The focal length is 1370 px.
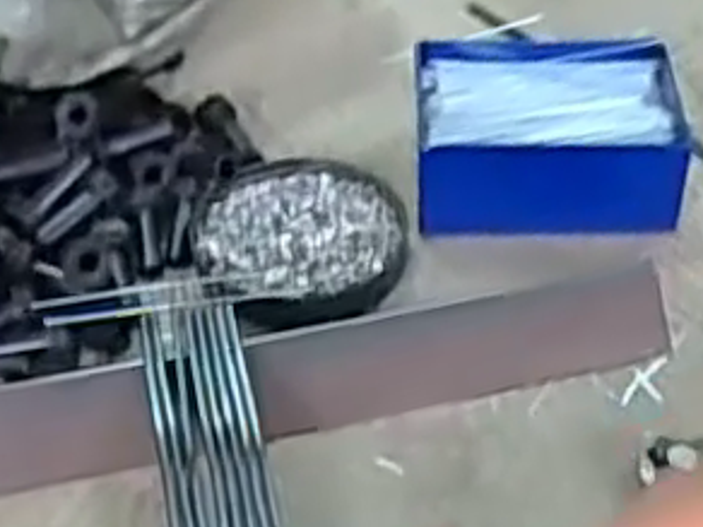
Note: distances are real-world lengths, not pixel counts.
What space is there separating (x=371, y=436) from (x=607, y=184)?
154 millimetres

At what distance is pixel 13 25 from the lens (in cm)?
54.9

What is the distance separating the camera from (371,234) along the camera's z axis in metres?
0.56

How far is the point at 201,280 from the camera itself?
54.3cm

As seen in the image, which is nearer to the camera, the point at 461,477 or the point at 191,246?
the point at 461,477

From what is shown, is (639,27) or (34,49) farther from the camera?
(639,27)

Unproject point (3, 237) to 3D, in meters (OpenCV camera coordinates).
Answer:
(-0.135, -0.010, 0.548)

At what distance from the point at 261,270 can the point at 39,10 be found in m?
0.13

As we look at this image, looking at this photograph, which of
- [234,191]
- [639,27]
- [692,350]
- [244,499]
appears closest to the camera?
[244,499]

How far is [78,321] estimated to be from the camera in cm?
50.2

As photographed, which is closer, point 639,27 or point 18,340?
point 18,340

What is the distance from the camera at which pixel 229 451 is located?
46.0 centimetres

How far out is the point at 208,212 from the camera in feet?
1.87

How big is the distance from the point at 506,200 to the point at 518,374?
8.3 centimetres

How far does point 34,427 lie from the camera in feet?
1.60

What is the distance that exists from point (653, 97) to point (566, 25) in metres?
0.14

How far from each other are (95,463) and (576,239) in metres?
0.22

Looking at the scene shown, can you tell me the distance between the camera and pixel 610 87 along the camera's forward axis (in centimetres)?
57.4

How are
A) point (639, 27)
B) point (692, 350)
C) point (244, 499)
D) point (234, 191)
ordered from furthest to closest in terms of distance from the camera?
1. point (639, 27)
2. point (234, 191)
3. point (692, 350)
4. point (244, 499)

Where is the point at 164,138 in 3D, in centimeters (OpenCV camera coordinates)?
(-7.9, -5.3, 59.3)

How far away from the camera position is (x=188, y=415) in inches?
18.37

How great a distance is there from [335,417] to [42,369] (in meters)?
0.11

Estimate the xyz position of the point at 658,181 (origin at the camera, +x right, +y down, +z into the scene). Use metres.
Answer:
(0.125, -0.034, 0.555)
